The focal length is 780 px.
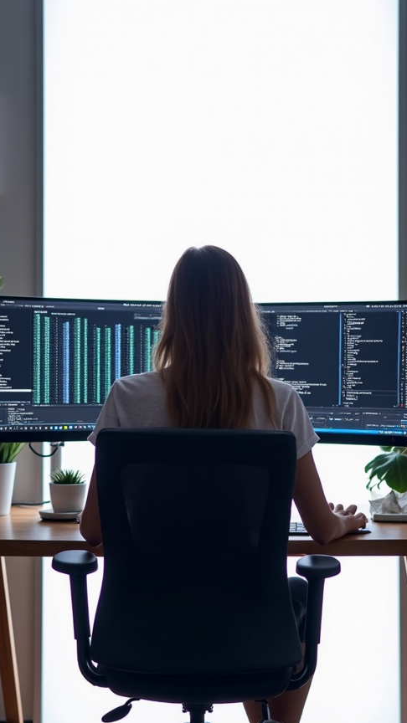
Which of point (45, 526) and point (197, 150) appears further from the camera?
point (197, 150)

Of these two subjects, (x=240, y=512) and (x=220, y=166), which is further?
(x=220, y=166)

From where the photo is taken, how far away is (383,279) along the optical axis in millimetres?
2626

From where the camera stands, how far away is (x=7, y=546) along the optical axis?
1.89m

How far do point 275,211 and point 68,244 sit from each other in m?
0.71

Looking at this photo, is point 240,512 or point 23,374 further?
point 23,374

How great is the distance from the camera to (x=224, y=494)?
1.37m

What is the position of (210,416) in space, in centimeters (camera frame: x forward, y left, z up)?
(154, -1, -11)

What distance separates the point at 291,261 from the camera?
8.66 ft

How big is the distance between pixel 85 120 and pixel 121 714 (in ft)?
6.13

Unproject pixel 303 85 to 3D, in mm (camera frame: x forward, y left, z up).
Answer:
(2640, -338, 931)

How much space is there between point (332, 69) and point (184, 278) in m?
1.38

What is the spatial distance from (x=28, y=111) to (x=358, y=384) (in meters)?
1.42

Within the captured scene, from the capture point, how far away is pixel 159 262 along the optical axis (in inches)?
104

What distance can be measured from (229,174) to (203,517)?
1556mm

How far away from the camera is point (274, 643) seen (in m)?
1.43

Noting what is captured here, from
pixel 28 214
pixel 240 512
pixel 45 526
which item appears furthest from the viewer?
pixel 28 214

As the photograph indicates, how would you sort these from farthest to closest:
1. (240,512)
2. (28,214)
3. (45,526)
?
1. (28,214)
2. (45,526)
3. (240,512)

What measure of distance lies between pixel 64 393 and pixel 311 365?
724mm

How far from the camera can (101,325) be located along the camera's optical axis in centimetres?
227

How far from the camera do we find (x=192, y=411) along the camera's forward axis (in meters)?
1.55

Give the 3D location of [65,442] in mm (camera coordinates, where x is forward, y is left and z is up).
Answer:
(2532, 448, -263)

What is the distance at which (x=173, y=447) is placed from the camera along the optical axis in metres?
1.33
